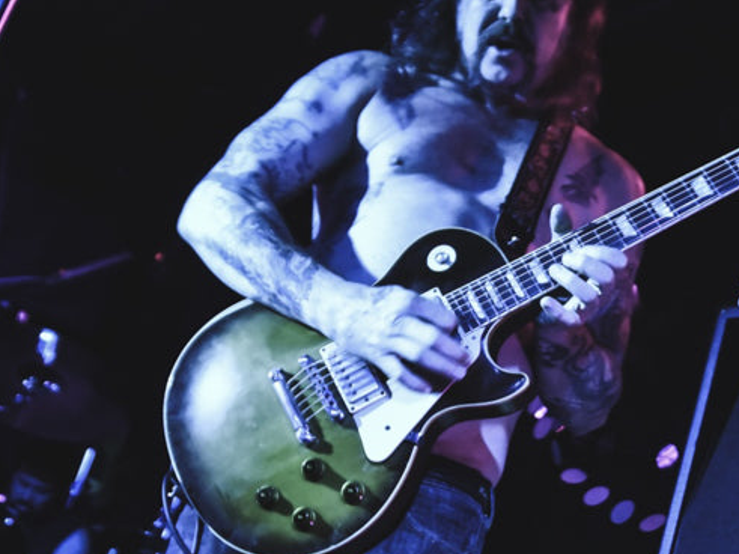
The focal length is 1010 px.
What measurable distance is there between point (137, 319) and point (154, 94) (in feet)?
4.19

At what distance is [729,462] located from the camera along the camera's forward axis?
2.07 metres

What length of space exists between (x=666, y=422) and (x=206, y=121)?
3315 millimetres

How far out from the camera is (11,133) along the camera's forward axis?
6.03 metres

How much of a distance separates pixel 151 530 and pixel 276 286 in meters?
2.37

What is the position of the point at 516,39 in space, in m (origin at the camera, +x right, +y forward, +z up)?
(0.37, 2.50, 0.59)

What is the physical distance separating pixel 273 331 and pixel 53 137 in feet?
14.3

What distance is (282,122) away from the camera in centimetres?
238

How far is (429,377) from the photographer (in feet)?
6.20

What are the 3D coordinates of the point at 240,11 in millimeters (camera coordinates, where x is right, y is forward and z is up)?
(-635, 5197, 1329)

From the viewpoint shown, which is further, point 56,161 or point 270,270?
point 56,161

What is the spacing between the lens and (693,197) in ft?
6.87

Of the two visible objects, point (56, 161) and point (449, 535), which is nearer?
point (449, 535)

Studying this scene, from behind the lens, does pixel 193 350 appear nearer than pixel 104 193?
Yes

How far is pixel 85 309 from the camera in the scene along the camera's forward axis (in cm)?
600

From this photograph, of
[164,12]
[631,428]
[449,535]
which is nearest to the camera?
[449,535]

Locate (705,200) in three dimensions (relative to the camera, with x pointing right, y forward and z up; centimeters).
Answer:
(72, 209, 16)

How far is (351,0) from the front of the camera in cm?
487

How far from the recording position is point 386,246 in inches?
85.6

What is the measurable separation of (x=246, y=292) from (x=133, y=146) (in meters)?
4.10

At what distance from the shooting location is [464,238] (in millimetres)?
2098

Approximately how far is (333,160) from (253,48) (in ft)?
10.2

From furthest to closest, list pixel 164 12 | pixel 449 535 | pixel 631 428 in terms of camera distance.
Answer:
pixel 164 12, pixel 631 428, pixel 449 535
